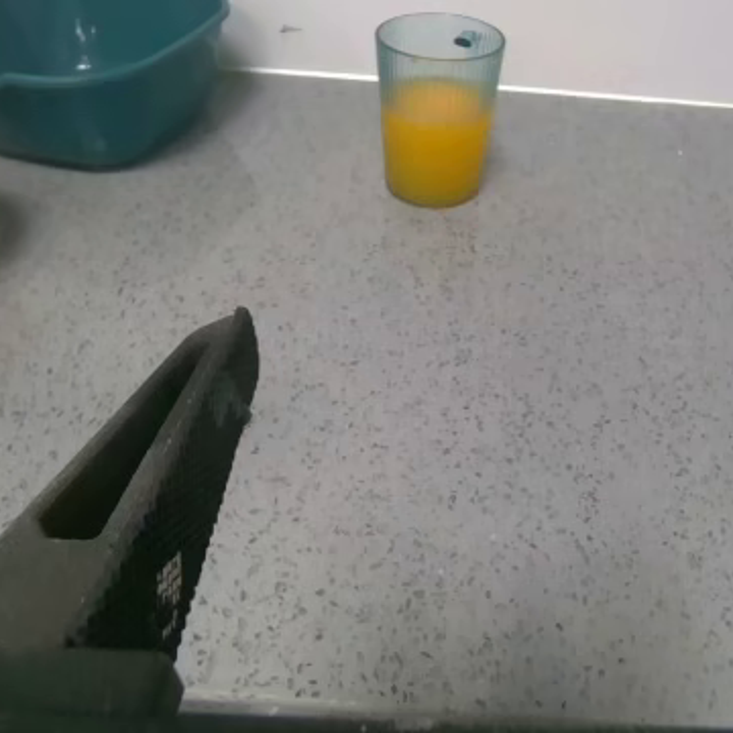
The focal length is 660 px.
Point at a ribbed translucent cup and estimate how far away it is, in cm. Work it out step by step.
Pixel: (448, 82)
Edge pixels: (383, 109), (491, 109)
Apparent size = 491 - 383 = 108 px
True size ≈ 7.2 cm
Depth = focal length × true size / apparent size = 660 × 7.2 / 108 = 44.0 cm
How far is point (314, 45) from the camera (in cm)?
61.2
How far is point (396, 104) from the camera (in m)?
0.433
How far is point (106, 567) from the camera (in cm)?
7.1
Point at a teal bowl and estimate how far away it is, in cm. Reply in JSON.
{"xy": [68, 80], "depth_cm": 41.3}
